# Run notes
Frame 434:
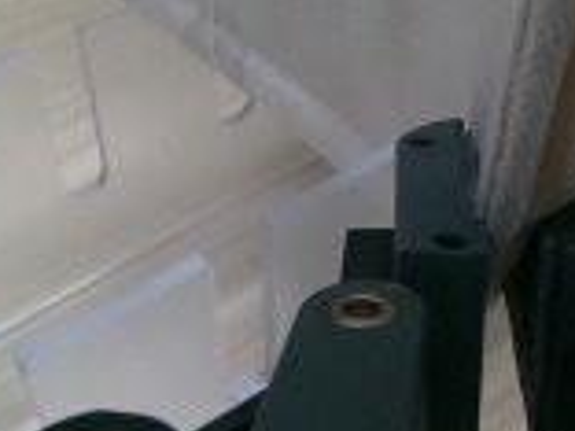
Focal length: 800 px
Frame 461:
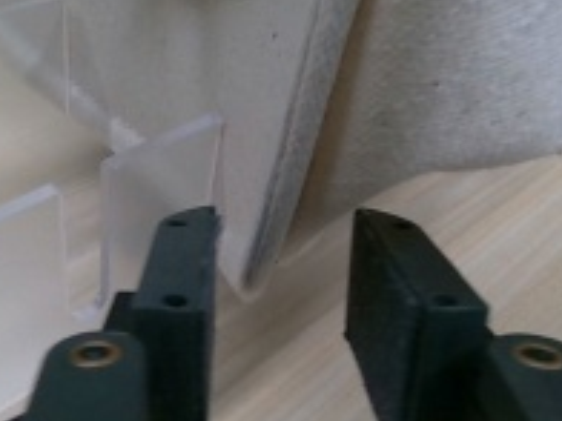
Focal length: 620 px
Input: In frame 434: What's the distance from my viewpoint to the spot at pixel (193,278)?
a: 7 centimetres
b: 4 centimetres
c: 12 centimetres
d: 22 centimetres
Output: c
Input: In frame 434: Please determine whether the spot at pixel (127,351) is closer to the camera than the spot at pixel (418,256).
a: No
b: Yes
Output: a
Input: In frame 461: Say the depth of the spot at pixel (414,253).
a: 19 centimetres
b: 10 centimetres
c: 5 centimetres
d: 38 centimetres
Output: b
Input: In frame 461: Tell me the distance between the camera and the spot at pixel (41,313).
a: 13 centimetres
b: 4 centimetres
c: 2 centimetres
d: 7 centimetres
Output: a
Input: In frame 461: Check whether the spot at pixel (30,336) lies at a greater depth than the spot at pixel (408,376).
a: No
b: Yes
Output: b
